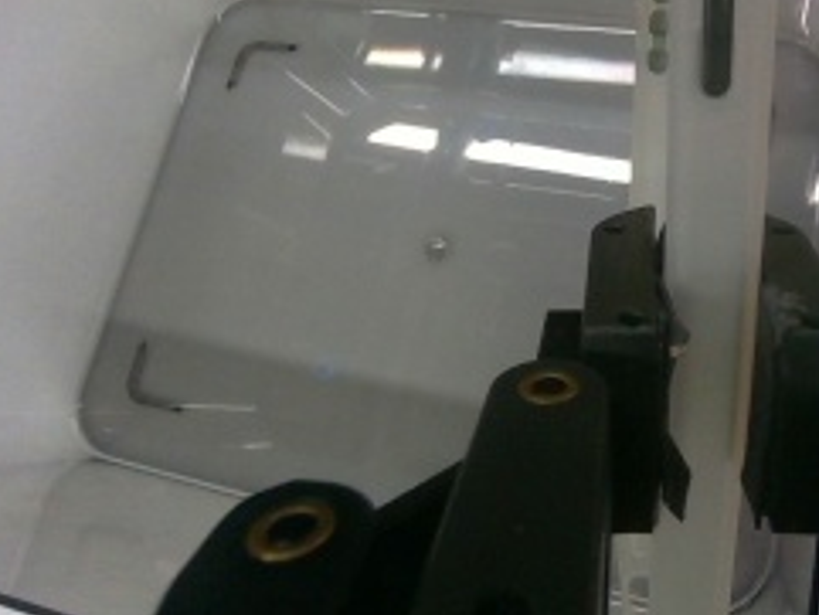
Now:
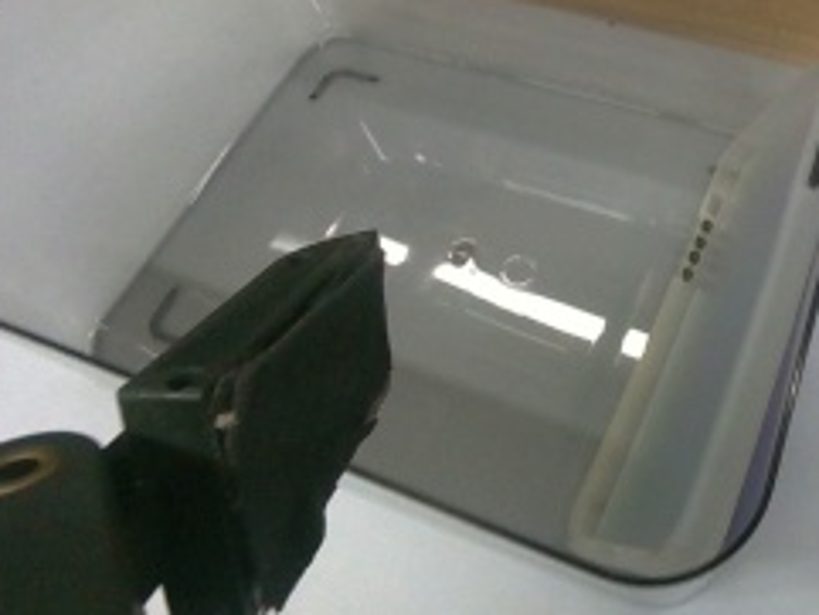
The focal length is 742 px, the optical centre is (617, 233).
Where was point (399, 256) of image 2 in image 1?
[368, 266]
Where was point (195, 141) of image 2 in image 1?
[118, 165]
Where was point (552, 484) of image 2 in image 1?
hidden
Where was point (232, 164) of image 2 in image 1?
[165, 187]
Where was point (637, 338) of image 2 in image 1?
hidden
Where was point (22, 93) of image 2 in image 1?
out of view
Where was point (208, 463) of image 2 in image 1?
on the gripper
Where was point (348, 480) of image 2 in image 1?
hidden
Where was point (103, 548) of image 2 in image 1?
on the gripper
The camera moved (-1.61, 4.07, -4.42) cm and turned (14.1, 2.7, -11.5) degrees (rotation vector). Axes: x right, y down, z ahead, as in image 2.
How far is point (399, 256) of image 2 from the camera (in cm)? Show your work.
Match in image 1: (368, 266)
Lens distortion: small
Without the rotation = (368, 266) rotated by (-14.1, -2.7, 11.5) degrees = (299, 398)
Parallax in y = 398 - 256 = 142 px
Pixels from centre = 398 - 233 = 165 px
Depth = (focal length × move down - pixels from centre × move ahead) / parallax = (742 × 4.07 - 165 × (-4.42)) / 142 = (3019.94 - (-729.3)) / 142 = 3749.24 / 142 = 26.4 cm
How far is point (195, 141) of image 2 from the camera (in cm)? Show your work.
Match in image 1: (118, 165)
Lens distortion: small
Without the rotation = (118, 165) rotated by (-14.1, -2.7, 11.5) degrees = (76, 243)
Parallax in x = 76 - 195 = -119 px
Pixels from centre = 76 - 617 = -541 px
Depth = (focal length × move right - pixels from centre × move ahead) / parallax = (742 × (-1.61) - (-541) × (-4.42)) / (-119) = (-1194.62 - 2391.22) / (-119) = -3585.84 / (-119) = 30.1 cm
